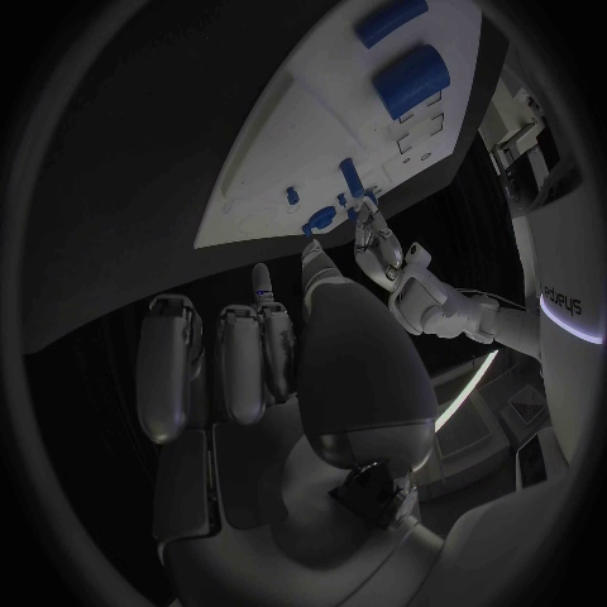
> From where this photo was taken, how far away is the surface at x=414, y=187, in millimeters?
393 millimeters.
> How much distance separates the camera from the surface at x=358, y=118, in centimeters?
12.8 centimeters.
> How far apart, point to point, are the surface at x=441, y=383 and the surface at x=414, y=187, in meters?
2.136 meters.
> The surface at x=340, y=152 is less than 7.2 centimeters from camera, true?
No.
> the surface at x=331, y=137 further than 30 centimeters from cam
No.
